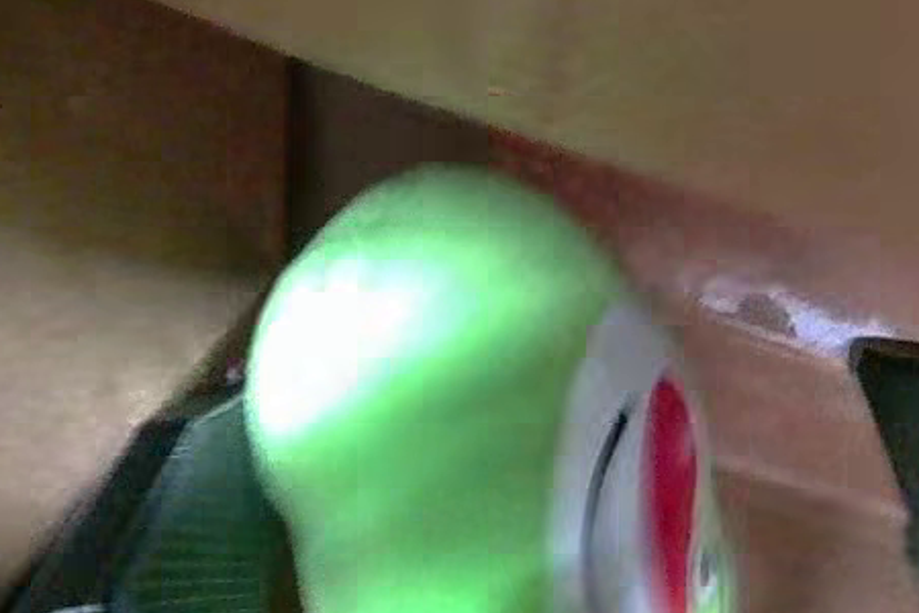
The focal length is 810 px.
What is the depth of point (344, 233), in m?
0.085
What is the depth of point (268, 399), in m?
0.081
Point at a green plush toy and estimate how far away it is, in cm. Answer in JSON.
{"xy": [476, 426], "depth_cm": 7.4}
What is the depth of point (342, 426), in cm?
7.6
